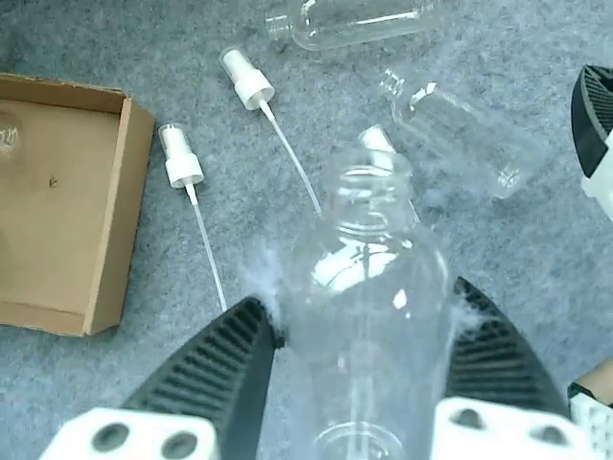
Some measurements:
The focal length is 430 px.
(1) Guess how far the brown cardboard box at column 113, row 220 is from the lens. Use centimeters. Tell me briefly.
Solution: I'd estimate 27.0 cm.
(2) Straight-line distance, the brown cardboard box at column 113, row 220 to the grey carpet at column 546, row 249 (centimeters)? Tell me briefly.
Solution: Around 28.2 cm, point to point.
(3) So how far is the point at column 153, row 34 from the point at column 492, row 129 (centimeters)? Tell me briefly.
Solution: It comes to 25.0 cm.
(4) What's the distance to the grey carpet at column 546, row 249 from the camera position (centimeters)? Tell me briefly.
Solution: 29.1 cm from the camera.
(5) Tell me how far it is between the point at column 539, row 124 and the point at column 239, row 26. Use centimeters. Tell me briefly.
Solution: ~21.9 cm
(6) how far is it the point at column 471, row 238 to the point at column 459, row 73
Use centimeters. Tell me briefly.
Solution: 11.4 cm
